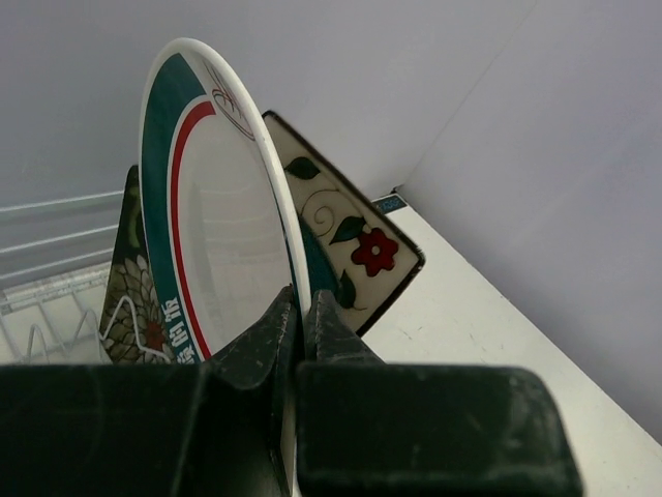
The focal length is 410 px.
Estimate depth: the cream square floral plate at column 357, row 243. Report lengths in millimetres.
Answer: 343 mm
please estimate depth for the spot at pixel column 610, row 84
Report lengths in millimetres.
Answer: 610 mm
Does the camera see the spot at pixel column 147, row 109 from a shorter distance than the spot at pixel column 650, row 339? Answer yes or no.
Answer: yes
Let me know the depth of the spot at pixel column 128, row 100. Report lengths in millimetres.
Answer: 326 mm
